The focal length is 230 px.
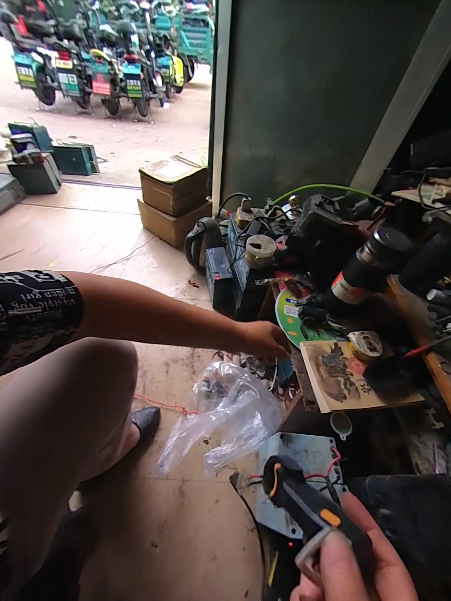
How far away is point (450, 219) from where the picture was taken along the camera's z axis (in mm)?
443

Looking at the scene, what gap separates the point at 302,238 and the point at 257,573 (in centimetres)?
79.3

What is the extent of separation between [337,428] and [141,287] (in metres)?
0.44

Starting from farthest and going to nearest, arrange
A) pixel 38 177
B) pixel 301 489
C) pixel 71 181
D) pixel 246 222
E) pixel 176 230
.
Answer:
1. pixel 71 181
2. pixel 38 177
3. pixel 176 230
4. pixel 246 222
5. pixel 301 489

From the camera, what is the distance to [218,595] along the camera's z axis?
49.5 centimetres

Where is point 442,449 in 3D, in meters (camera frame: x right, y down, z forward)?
(0.440, 0.302, 0.469)

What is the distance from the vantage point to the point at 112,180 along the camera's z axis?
1604 millimetres

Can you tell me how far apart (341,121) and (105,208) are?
1.25m

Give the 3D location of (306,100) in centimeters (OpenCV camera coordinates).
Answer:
(32.4, -79.7, 92.2)

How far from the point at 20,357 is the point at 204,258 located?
0.86 metres

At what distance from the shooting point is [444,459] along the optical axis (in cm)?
45.3

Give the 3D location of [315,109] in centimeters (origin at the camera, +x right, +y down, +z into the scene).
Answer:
(35.7, -76.1, 92.2)

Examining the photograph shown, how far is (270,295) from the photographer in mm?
702

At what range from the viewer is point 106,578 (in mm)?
484

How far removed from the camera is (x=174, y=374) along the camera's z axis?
78.0 cm

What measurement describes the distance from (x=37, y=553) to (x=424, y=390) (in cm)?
75.2

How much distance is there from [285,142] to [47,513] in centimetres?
133.7

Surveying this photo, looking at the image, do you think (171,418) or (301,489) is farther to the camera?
(171,418)

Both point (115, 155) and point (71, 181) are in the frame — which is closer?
point (71, 181)

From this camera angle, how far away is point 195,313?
1.089 ft

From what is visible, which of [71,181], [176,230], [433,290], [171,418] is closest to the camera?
[433,290]

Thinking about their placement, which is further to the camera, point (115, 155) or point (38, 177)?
point (115, 155)

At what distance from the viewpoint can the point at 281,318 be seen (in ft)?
1.95
